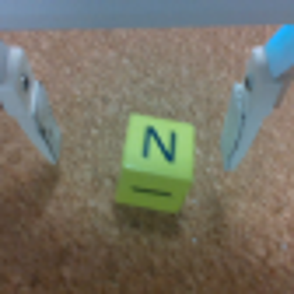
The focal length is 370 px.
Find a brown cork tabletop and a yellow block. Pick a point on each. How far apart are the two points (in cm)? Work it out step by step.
Brown cork tabletop: pixel (71, 229), depth ~ 18.2 cm
Yellow block: pixel (155, 166), depth ~ 16.6 cm
Gap across the image ~ 5.2 cm
Depth gap = 18.2 - 16.6 = 1.6 cm
Distance = sqrt(gap across the image**2 + depth gap**2) = sqrt(5.2**2 + 1.6**2) = 5.4 cm
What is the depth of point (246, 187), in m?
0.22
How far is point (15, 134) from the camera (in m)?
0.21
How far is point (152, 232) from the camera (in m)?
0.19
